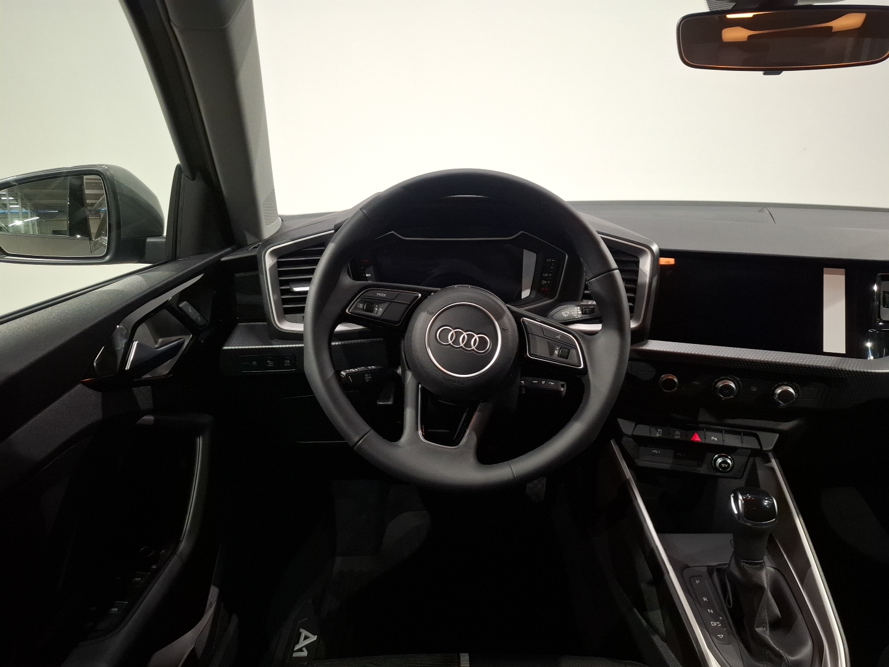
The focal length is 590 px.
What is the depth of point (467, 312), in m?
0.649
